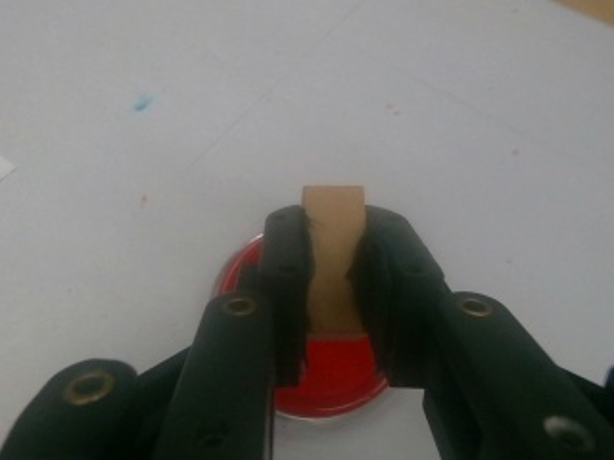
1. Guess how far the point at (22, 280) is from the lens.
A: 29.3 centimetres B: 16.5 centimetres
B
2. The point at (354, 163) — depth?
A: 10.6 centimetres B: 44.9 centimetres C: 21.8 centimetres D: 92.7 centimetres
C
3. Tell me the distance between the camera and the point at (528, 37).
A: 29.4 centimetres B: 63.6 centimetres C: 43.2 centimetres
A
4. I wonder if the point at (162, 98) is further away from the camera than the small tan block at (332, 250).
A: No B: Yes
B
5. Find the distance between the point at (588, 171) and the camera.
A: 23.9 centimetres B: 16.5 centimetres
A
